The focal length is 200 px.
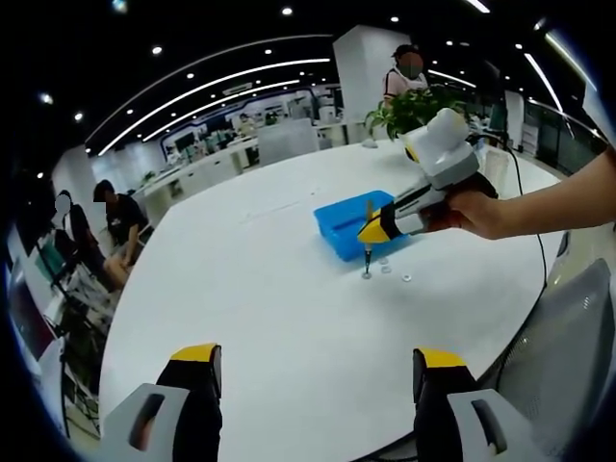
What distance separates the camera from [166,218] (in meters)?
0.767

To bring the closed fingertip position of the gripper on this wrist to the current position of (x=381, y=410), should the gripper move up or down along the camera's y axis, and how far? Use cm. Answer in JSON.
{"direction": "down", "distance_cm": 11.8}

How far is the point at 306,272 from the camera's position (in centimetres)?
35.0

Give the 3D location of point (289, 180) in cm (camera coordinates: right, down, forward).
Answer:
(-11.2, -26.0, 74.0)

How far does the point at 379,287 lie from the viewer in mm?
298

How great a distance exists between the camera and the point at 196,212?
709mm

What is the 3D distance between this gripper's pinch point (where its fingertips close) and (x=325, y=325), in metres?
0.157

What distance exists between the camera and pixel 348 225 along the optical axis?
0.428 metres

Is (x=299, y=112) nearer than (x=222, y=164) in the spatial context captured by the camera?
No

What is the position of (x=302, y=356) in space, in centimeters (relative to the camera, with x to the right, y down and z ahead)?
(-2.0, 13.8, 23.4)

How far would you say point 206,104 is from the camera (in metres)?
3.522

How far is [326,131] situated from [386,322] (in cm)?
363.8

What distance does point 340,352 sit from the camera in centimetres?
23.0

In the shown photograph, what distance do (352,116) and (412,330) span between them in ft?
10.933

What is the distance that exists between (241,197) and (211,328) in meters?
0.543

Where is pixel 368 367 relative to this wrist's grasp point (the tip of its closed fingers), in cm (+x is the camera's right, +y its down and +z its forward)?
(5.6, 8.3, 9.2)

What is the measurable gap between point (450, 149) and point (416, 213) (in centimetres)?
8.2

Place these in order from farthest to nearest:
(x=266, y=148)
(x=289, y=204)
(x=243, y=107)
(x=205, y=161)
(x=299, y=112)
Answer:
1. (x=243, y=107)
2. (x=299, y=112)
3. (x=205, y=161)
4. (x=266, y=148)
5. (x=289, y=204)

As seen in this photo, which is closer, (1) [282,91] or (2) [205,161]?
(2) [205,161]

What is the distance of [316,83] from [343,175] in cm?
513.7

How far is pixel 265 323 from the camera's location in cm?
28.2

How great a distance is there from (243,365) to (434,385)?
248 mm

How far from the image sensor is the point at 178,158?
370.0 centimetres

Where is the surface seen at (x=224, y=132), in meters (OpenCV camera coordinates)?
(-2.257, -2.800, 3.940)

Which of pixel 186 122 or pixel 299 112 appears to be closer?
pixel 299 112

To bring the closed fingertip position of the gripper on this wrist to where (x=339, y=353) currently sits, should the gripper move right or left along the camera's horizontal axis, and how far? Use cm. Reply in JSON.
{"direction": "right", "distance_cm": 2.2}

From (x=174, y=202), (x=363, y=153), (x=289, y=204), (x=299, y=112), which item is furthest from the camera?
(x=174, y=202)
